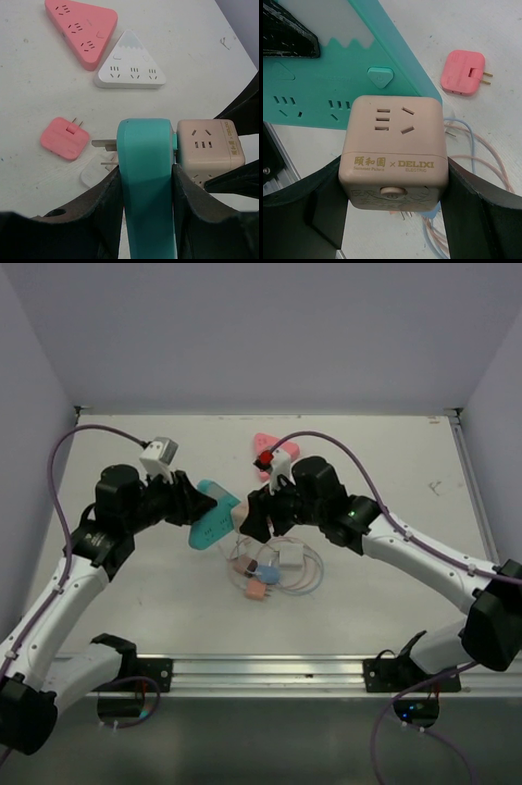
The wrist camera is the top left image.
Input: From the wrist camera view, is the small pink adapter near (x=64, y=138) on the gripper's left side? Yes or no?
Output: yes
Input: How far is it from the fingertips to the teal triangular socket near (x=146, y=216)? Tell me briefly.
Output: 1.3 in.
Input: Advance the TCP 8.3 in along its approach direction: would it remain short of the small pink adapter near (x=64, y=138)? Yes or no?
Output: no
